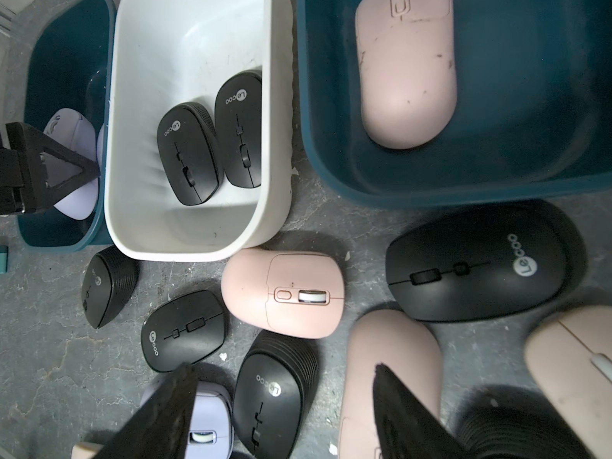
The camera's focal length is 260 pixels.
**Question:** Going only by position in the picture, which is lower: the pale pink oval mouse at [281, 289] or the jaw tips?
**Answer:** The jaw tips

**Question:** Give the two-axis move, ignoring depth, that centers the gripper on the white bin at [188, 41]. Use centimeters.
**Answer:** Left 10.7 centimeters and up 13.0 centimeters

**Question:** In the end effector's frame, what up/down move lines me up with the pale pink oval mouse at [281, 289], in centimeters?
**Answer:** Down 3.0 centimeters

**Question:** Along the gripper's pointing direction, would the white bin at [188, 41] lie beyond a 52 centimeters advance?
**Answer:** No

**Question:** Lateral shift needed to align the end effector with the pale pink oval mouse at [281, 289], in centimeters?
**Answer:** Left 0.5 centimeters

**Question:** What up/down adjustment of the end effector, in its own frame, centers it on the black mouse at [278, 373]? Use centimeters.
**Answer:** Down 8.1 centimeters

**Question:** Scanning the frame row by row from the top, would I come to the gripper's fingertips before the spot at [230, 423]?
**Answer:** Yes

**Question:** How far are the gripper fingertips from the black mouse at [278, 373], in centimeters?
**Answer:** 10.1 centimeters

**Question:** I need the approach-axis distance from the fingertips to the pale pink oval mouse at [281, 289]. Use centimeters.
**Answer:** 8.3 centimeters

